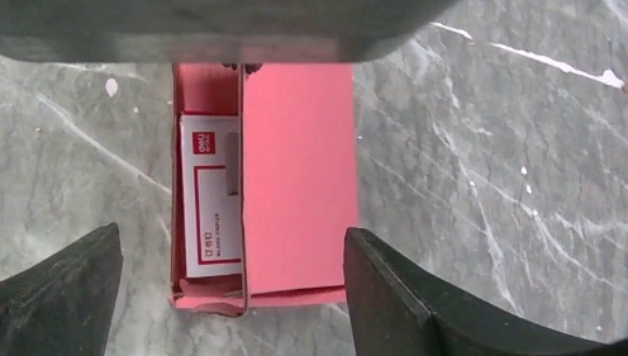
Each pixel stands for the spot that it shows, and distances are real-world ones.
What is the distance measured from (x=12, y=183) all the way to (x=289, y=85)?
0.127m

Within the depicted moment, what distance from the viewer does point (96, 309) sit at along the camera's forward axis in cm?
12.3

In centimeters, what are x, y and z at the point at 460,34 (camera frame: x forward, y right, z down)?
(32.1, 8.2, -8.1)

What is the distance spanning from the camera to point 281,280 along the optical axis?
202 millimetres

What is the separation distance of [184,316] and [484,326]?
0.610 ft

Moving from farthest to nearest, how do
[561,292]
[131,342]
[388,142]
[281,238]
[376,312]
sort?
[561,292] → [388,142] → [131,342] → [281,238] → [376,312]

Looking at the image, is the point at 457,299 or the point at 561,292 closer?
the point at 457,299

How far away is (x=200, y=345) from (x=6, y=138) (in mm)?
126

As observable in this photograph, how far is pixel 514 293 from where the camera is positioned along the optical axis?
0.310 m

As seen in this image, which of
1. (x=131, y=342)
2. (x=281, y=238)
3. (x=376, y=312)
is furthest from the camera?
(x=131, y=342)

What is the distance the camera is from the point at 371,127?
0.292 metres

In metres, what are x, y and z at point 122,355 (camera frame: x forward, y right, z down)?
(0.232, -0.084, 0.077)

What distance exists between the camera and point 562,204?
0.330 meters

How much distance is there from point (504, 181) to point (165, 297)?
194 millimetres

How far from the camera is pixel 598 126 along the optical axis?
34.8 cm

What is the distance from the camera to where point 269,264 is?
0.200 metres

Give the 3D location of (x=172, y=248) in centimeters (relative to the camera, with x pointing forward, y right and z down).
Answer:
(24.3, -6.4, 3.2)

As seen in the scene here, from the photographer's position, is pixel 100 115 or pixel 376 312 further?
pixel 100 115

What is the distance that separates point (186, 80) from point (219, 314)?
10.8 cm

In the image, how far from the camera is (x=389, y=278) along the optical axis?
0.106 meters

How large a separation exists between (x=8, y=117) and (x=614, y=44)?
352 mm

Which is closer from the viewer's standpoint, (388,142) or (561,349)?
(561,349)

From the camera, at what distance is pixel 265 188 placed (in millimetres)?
204
